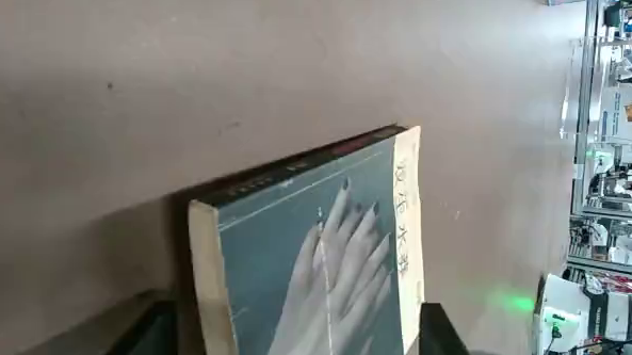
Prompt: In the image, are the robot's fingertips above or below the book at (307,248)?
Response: below

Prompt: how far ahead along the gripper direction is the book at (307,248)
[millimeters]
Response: 30 mm

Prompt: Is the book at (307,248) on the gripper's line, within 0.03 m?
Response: yes

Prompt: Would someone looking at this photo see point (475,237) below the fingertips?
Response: no

